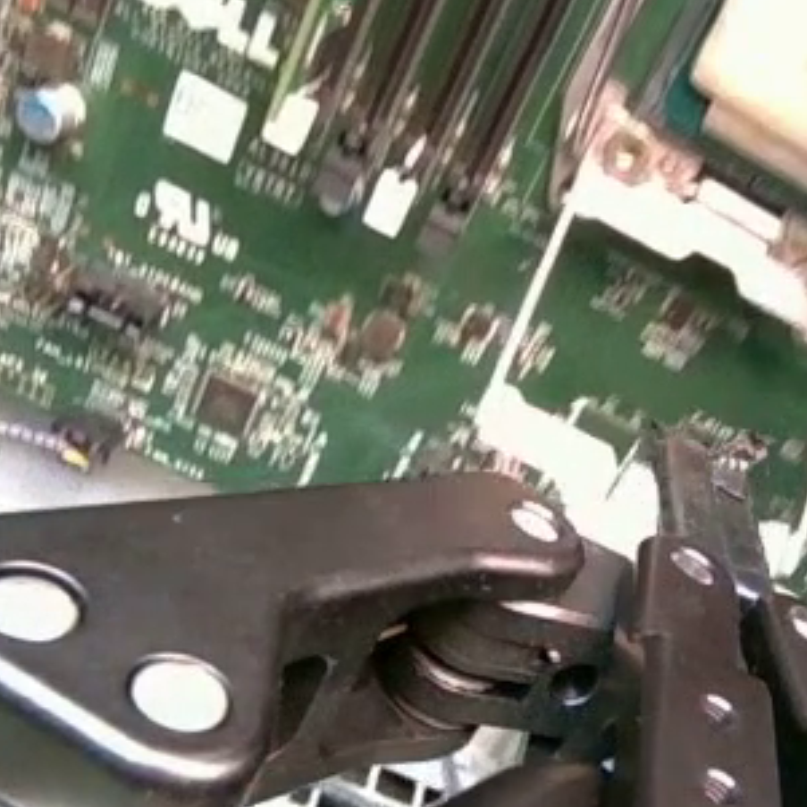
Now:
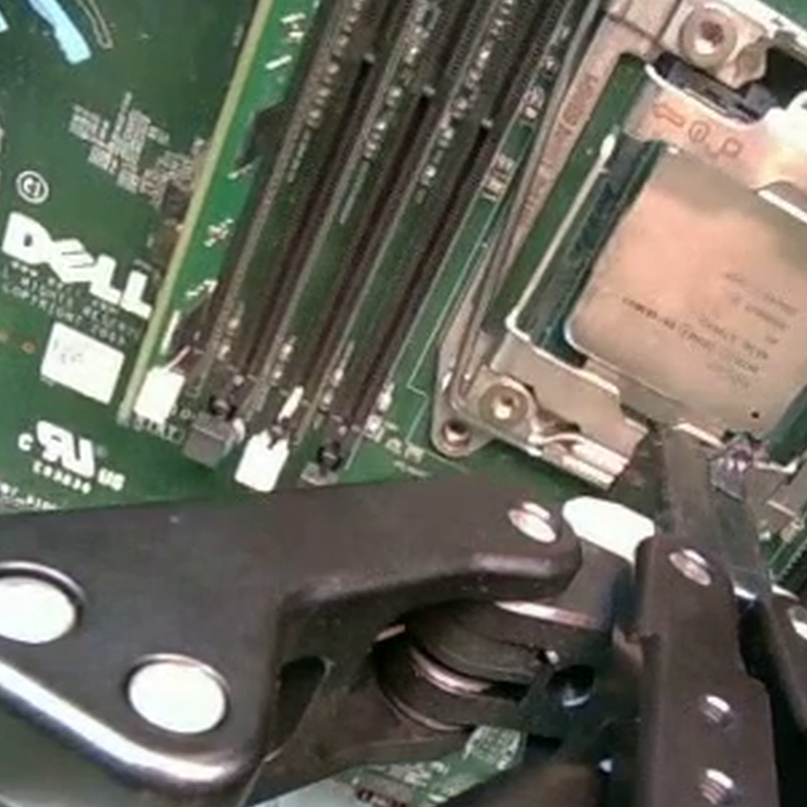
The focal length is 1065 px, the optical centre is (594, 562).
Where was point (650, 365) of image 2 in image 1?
[772, 109]
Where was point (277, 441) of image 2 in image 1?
[406, 180]
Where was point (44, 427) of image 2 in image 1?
[162, 188]
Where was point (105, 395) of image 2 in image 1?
[226, 153]
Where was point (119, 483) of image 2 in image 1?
[233, 252]
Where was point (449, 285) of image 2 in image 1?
[576, 27]
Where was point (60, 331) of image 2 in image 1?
[186, 79]
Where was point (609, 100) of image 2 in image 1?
out of view
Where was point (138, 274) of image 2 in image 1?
[267, 16]
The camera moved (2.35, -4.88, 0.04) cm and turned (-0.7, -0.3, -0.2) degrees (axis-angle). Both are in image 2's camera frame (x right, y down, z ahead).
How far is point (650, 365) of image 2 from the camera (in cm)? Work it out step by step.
Match in image 1: (772, 109)
Lens distortion: small
With the camera's turn undone = (772, 109) rotated by (0.7, 0.3, 0.2) degrees = (780, 94)
Parallax in y = 94 - 365 = -271 px
Pixels from centre = 94 - 562 = -468 px
Depth = (focal length × move down - pixels from centre × move ahead) / parallax = (1065 × (-4.88) - (-468) × 0.04) / (-271) = (-5197.2 - (-18.72)) / (-271) = -5178.48 / (-271) = 19.1 cm
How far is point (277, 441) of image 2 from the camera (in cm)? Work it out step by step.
Match in image 1: (406, 180)
Lens distortion: small
With the camera's turn undone = (406, 180) rotated by (0.7, 0.3, 0.2) degrees = (412, 165)
Parallax in y = 165 - 441 = -276 px
Pixels from centre = 165 - 562 = -397 px
Depth = (focal length × move down - pixels from centre × move ahead) / parallax = (1065 × (-4.88) - (-397) × 0.04) / (-276) = (-5197.2 - (-15.88)) / (-276) = -5181.32 / (-276) = 18.8 cm
